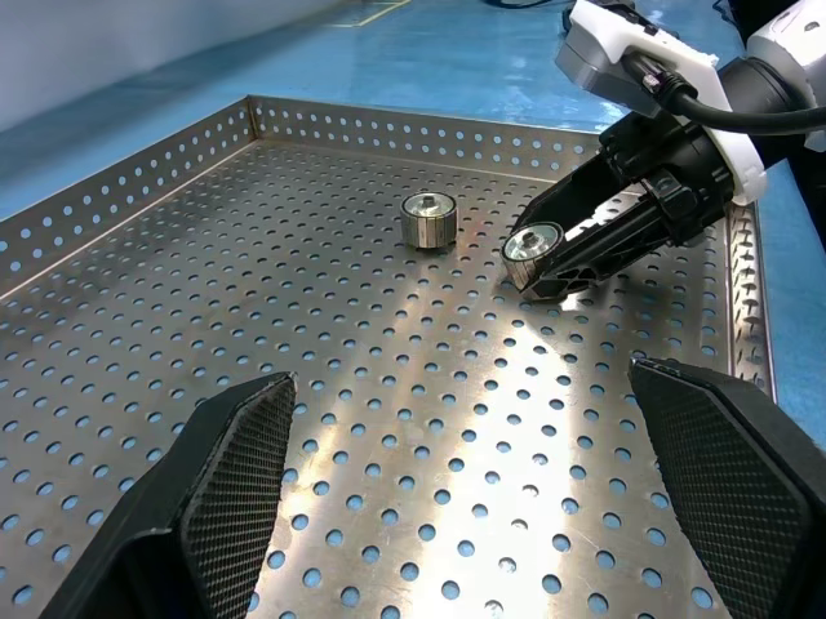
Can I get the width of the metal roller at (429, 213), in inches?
approximately 1.3 in

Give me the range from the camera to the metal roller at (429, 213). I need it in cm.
approximately 30.0 cm

